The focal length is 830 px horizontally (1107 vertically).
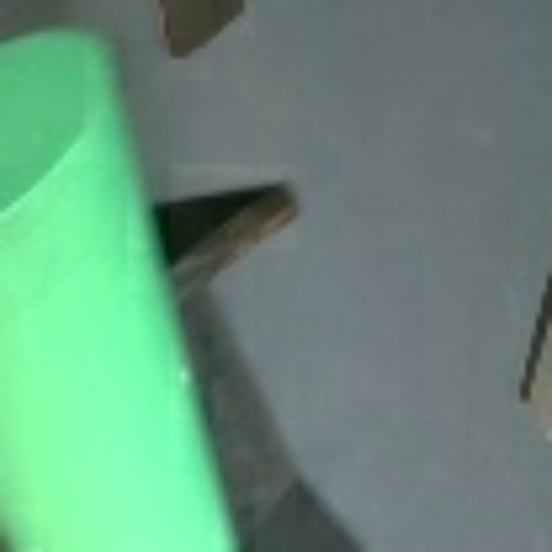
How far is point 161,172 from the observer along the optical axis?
9.66 inches

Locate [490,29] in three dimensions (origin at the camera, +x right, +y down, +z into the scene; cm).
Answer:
(8.0, -6.8, 30.6)

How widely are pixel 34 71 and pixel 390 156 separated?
17.5cm

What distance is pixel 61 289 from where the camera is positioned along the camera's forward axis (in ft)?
0.401

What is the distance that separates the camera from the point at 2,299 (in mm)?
117

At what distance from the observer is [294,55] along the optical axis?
0.875 ft

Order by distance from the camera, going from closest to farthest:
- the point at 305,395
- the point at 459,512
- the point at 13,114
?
1. the point at 13,114
2. the point at 305,395
3. the point at 459,512

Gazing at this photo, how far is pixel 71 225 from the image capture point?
0.120 m

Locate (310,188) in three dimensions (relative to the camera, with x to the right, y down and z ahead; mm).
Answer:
(12, -21, 270)

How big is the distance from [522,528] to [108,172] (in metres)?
0.243

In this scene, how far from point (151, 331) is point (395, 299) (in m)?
0.156

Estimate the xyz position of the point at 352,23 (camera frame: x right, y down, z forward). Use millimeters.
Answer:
(26, -62, 277)

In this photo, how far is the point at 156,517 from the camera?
161 mm

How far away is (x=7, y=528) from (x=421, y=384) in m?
0.174

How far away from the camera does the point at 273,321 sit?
26.3 cm

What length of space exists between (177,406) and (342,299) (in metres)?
0.125

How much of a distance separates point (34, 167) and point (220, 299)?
14.1 centimetres

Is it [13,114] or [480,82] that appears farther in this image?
[480,82]

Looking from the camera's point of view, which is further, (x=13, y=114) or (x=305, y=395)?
(x=305, y=395)

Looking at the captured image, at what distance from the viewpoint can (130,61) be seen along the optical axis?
241 mm

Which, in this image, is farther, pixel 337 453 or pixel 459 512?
pixel 459 512

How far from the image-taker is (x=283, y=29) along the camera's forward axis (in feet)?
0.867

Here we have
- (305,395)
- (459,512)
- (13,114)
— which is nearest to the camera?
(13,114)
